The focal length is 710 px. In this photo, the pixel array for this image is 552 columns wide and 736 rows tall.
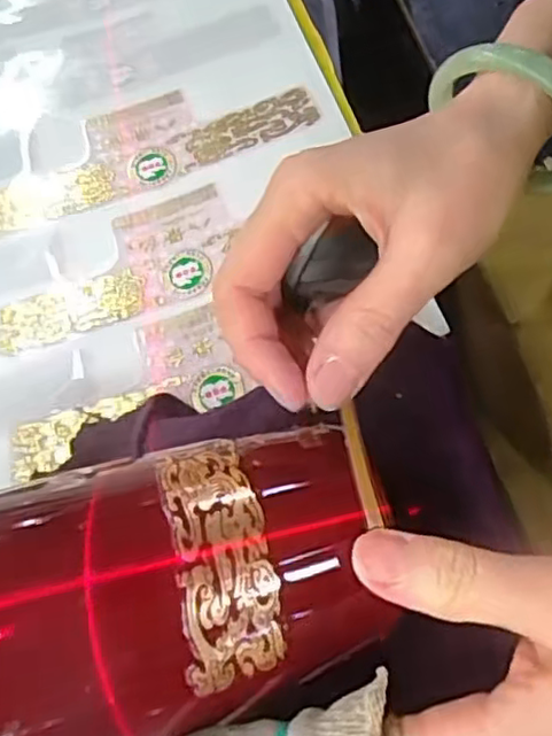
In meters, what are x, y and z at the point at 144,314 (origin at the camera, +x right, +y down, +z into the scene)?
(-0.063, -0.030, 0.356)

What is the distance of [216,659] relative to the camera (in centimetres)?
21.8

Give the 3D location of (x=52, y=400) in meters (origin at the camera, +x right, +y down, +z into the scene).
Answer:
(-0.102, 0.010, 0.353)

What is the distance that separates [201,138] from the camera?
377 mm

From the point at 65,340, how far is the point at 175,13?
21.0 centimetres

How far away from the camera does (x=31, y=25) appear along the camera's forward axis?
418 mm

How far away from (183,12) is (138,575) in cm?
33.5

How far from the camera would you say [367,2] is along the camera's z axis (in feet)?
4.080

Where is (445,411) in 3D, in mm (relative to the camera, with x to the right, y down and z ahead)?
(72, 15, 298)

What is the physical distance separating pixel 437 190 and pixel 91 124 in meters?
0.243

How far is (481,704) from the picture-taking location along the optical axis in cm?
21.3

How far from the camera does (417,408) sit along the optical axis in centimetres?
30.0

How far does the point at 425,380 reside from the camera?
305 millimetres

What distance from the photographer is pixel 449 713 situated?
8.44 inches

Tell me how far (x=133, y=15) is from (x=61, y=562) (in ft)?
1.082

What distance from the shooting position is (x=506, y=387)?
41.8 cm

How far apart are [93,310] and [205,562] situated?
0.592 feet
